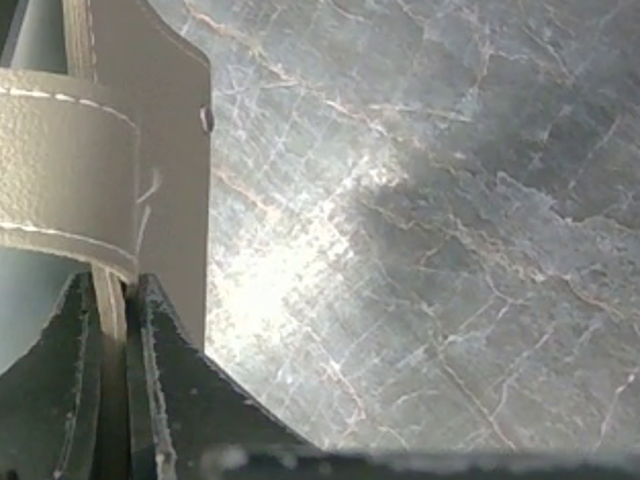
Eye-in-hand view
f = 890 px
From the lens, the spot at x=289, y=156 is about thirty-five centimetres away.
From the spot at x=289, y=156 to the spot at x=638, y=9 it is thirteen centimetres.
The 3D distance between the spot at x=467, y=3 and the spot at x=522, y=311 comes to eleven centimetres.
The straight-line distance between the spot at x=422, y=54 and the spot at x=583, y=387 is twelve centimetres.
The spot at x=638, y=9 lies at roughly thirty centimetres from the camera.
